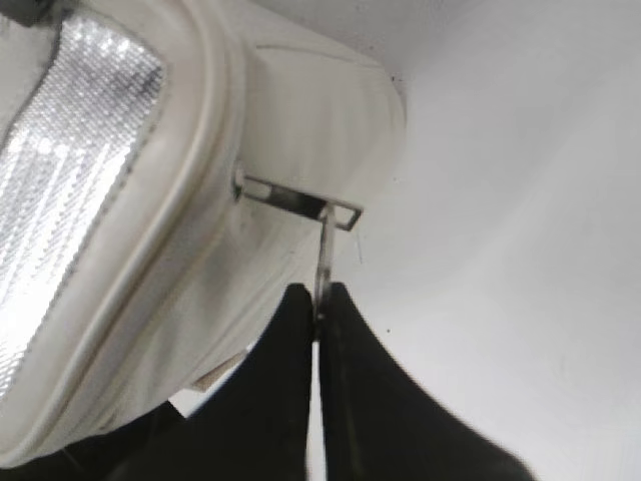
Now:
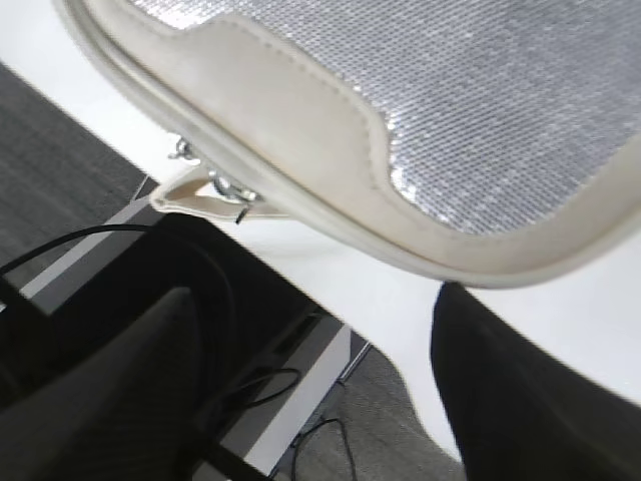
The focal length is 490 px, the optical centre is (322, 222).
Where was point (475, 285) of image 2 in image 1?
moved
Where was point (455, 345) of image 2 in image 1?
on the gripper
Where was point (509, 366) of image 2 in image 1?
on the gripper
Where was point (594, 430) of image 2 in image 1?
on the gripper
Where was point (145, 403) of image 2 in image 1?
on the gripper
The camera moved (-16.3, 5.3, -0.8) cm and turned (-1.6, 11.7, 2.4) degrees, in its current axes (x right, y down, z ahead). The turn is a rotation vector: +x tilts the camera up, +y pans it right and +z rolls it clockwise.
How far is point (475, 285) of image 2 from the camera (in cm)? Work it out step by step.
Match in image 1: it moved, so can't triangulate
Estimated depth ≈ 12.0 cm
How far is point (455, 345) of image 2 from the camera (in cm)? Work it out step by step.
Match in image 1: it moves with the camera, so can't triangulate
Estimated depth ≈ 10.4 cm
